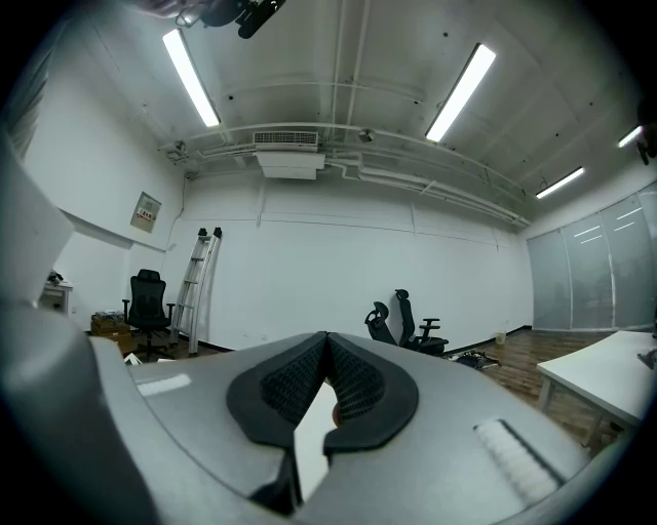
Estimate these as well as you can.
Seen from the camera, the spot at pixel (287, 240) lies at a depth of one hundred forty-one centimetres.
Seen from the camera, the spot at pixel (347, 219) lies at a depth of one hundred forty-nine centimetres.
Seen from the camera, the spot at pixel (421, 284) lies at a depth of one hundred thirty-nine centimetres.
Seen from the camera, the spot at pixel (335, 164) lies at a depth of one hundred twenty-two centimetres.
Seen from the camera, the spot at pixel (281, 326) lies at a depth of one hundred twenty-three centimetres.
Seen from the camera, the spot at pixel (320, 119) lies at a depth of one hundred four centimetres.
The spot at pixel (348, 185) lies at roughly one hundred fifty-eight centimetres from the camera.
